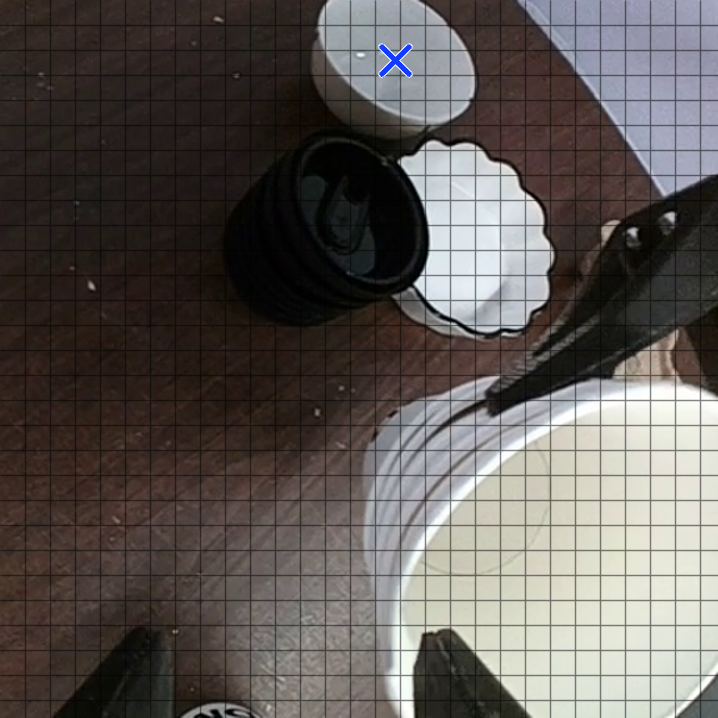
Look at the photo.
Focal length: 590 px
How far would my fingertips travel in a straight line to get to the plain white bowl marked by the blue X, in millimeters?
415 mm
